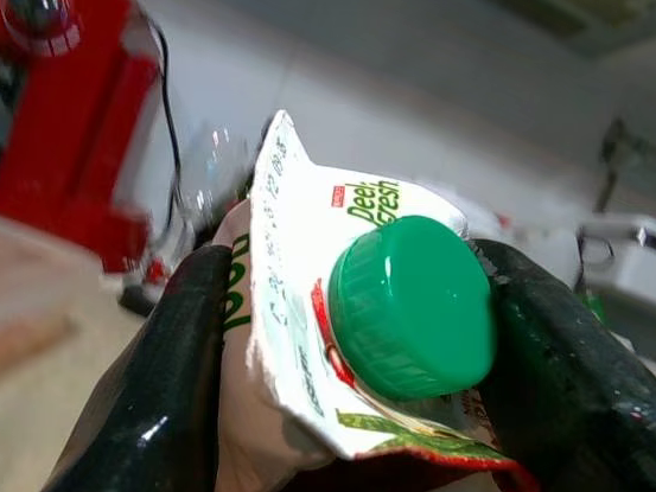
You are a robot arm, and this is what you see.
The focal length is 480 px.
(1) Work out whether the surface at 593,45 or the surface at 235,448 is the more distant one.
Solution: The surface at 593,45.
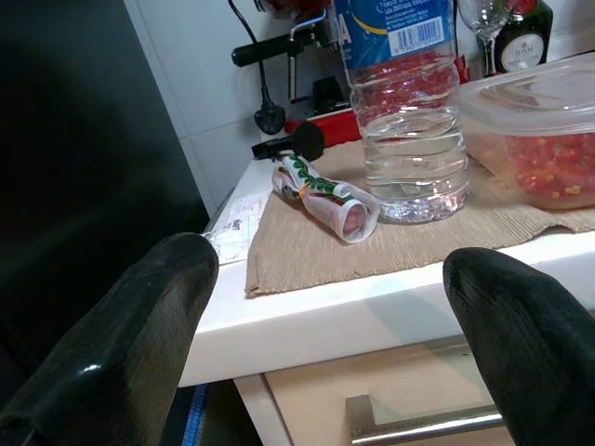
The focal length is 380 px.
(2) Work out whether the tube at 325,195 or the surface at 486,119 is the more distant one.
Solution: The tube at 325,195.
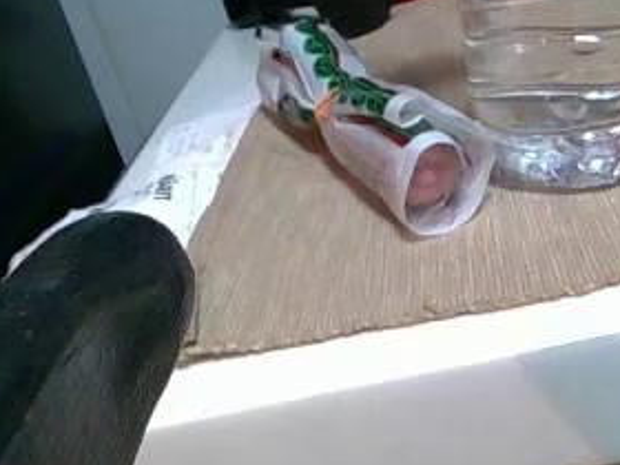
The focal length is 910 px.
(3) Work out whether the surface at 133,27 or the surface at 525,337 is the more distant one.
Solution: The surface at 133,27.
